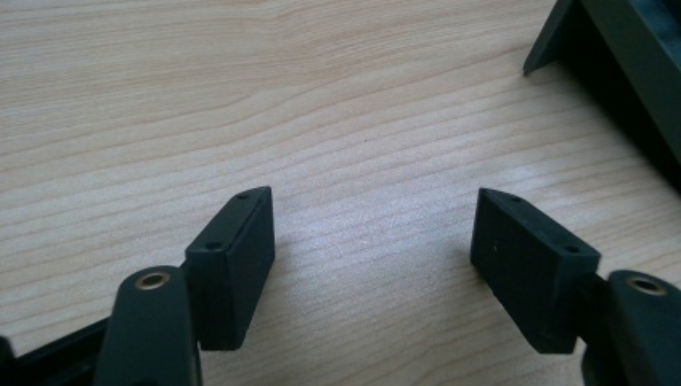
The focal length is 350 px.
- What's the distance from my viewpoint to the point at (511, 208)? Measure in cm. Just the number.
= 7.7
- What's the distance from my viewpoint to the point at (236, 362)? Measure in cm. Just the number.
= 9.5
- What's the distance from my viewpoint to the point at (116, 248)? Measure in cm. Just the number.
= 11.0
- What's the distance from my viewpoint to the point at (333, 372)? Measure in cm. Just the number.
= 9.5
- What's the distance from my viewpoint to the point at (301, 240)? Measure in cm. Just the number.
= 11.3
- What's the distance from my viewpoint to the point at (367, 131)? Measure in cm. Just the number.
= 13.4
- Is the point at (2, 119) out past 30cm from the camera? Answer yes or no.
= no
